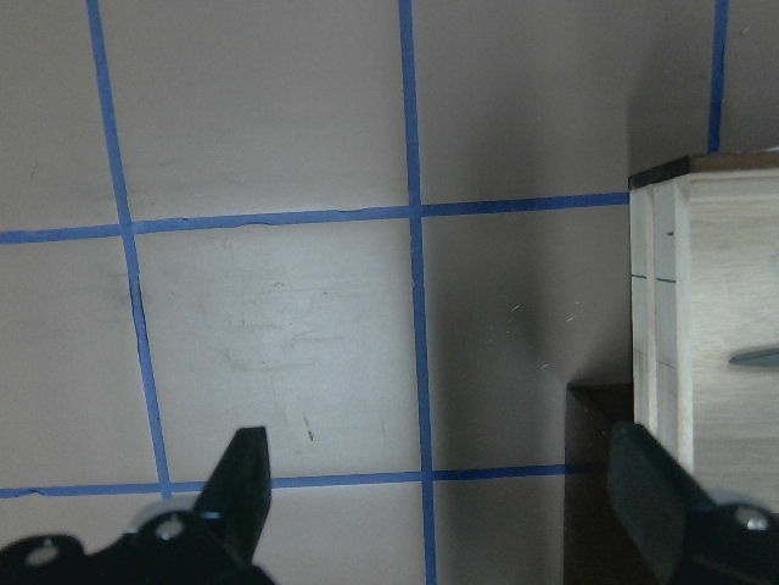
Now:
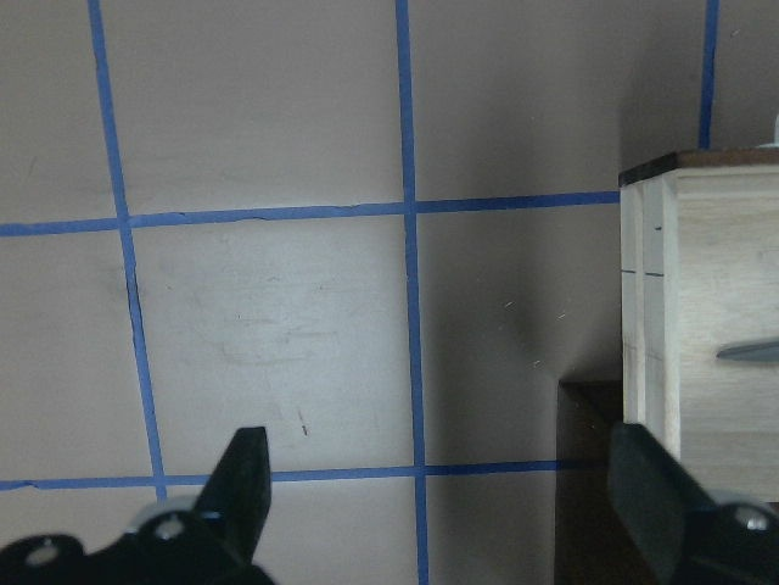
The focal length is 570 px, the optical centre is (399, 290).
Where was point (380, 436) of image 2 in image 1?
[387, 442]
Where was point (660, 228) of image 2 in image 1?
[672, 233]
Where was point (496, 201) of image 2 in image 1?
[502, 204]
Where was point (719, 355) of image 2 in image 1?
[732, 360]
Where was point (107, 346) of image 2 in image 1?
[111, 353]
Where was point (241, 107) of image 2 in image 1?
[244, 111]
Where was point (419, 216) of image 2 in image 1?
[424, 219]
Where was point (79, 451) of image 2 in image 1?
[85, 458]
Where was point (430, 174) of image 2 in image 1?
[435, 177]
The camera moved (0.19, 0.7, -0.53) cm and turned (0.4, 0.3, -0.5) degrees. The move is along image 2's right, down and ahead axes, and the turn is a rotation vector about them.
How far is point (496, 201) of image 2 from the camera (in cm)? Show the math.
Same point in image 1: (502, 204)
Lens distortion: small
Without the rotation = (502, 204) rotated by (-0.4, -0.3, 0.5) degrees = (500, 209)
Shift in y = 209 - 201 = 8 px, too small to triangulate
Depth ≈ 46.7 cm
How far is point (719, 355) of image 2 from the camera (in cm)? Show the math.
Same point in image 1: (732, 360)
Lens distortion: small
Without the rotation = (732, 360) rotated by (-0.4, -0.3, 0.5) degrees = (728, 367)
Shift in y = 367 - 355 = 12 px
Pixels from centre = 367 - 290 = 77 px
Depth = (focal length · move down - pixels from centre · move ahead) / shift = (570 · 0.7 - 77 · (-0.53)) / 12 = (399 - (-40.81)) / 12 = 439.81 / 12 = 36.7 cm
